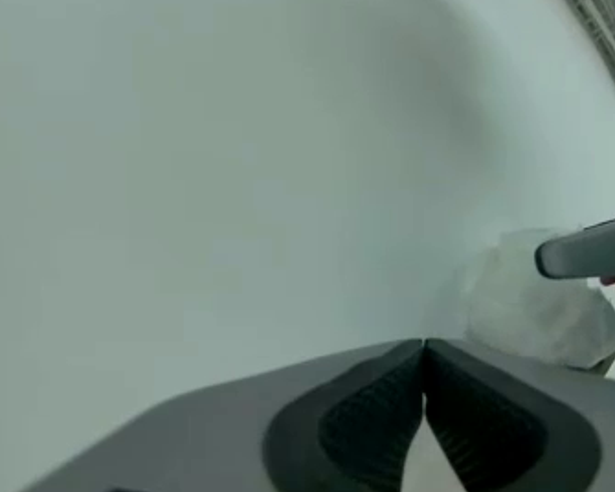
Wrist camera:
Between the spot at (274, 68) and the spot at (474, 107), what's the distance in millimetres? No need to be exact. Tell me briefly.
196 mm
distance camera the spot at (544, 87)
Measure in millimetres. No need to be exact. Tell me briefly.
Roughly 303 mm from the viewpoint.
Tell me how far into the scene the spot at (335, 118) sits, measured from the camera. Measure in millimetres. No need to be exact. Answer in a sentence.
I'd estimate 162 mm.
